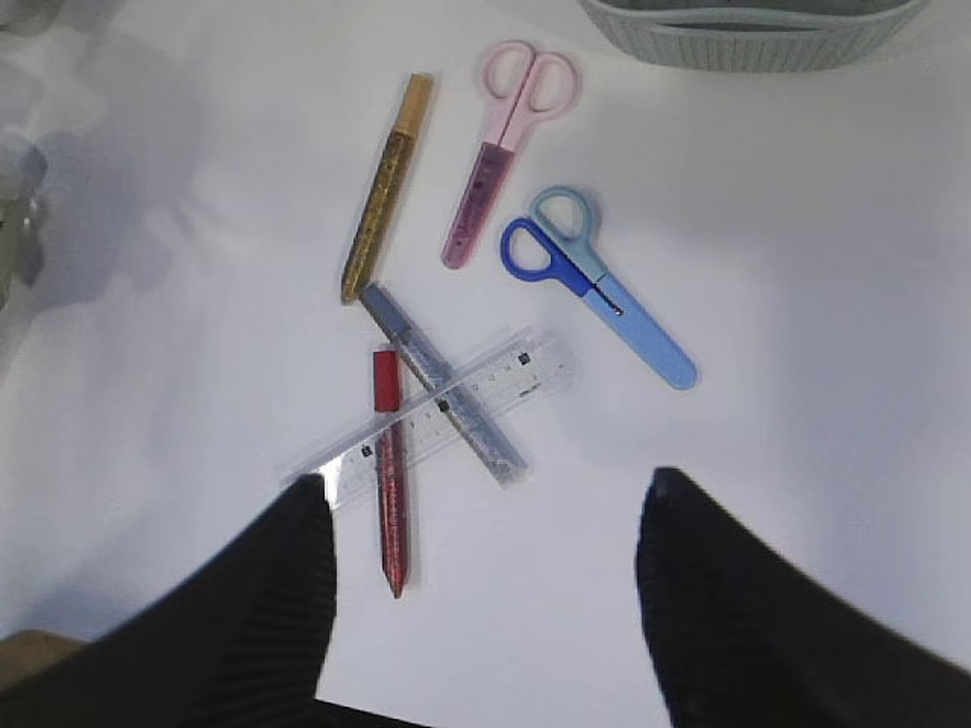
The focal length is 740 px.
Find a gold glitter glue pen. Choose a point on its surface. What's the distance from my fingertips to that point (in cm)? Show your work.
Where the fingertips would meet: at (481, 491), depth: about 12.1 cm
Gold glitter glue pen: at (383, 188), depth: about 40.4 cm
Ahead = object depth - fingertip depth = 40.4 - 12.1 = 28.3 cm
Right of the fingertips: about -5.6 cm
Down from the fingertips: about -10.5 cm
Distance = sqrt(ahead^2 + right^2 + down^2) = sqrt(28.3^2 + (-5.6)^2 + (-10.5)^2) = 30.7 cm
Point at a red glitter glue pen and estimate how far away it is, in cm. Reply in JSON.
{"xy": [392, 486], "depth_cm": 39.9}
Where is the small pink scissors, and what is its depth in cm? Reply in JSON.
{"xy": [501, 144], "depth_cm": 39.7}
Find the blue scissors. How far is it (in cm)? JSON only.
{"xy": [600, 290], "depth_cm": 37.6}
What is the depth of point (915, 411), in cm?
34.0
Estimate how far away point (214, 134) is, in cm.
44.8
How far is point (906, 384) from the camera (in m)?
0.341
